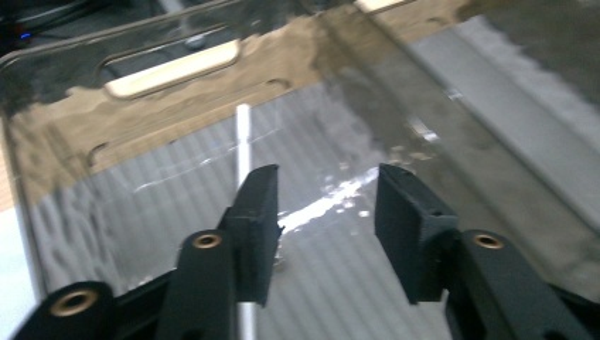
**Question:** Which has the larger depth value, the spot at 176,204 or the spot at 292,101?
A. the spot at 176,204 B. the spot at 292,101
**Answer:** B

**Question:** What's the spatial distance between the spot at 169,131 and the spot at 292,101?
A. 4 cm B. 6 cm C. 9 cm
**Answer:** C

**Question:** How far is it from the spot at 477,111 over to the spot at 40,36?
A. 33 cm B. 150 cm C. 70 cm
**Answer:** B

